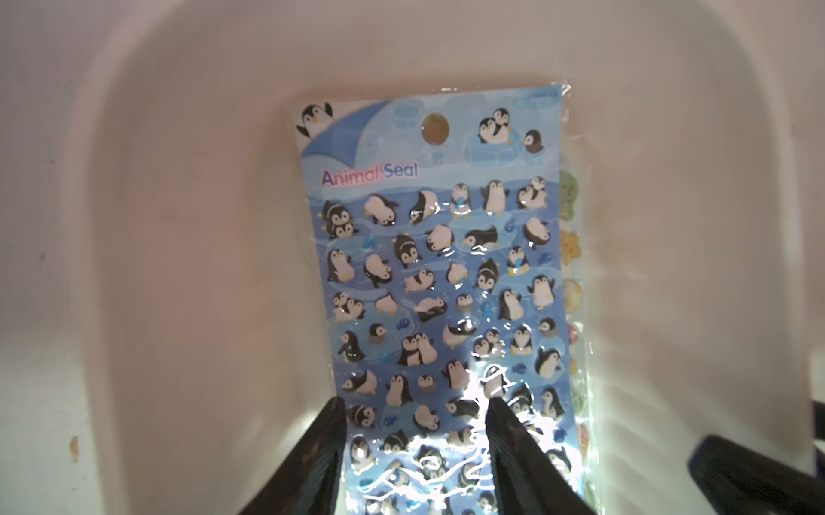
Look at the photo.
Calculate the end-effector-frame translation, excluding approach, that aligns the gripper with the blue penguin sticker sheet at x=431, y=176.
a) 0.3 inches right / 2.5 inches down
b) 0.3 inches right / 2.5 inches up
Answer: b
